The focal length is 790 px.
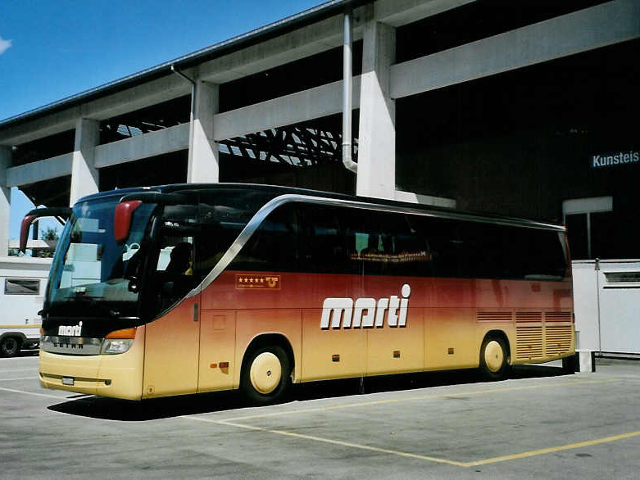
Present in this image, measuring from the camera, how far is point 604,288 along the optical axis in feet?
66.2

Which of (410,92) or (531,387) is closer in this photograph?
(531,387)

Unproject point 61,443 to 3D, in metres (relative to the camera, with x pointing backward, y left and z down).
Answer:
(-8.34, 2.72, 2.15)

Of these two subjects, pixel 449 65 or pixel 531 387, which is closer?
pixel 531 387

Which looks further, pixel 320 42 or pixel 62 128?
pixel 62 128

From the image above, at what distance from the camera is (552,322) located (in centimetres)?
1742

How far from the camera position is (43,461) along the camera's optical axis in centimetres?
730

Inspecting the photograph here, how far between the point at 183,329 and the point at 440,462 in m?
4.66

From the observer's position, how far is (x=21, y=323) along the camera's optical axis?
2399 cm

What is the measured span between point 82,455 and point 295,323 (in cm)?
519

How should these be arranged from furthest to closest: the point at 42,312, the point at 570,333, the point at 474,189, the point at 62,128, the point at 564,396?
1. the point at 62,128
2. the point at 474,189
3. the point at 570,333
4. the point at 564,396
5. the point at 42,312

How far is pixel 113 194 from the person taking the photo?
11374 mm

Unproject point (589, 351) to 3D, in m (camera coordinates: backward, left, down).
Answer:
(-18.32, -6.19, 2.57)

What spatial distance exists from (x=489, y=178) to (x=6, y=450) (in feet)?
68.0

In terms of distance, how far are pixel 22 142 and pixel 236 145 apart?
39.8ft

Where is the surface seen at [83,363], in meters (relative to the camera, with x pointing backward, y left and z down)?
(-10.48, 3.13, 1.63)

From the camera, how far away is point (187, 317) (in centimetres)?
1090

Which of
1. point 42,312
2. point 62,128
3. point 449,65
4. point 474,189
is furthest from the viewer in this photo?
point 62,128

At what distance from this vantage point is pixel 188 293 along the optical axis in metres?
10.9

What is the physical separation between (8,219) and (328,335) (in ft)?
103

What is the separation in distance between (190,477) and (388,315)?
768cm

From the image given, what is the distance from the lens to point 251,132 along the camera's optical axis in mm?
27875

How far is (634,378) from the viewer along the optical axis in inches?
642
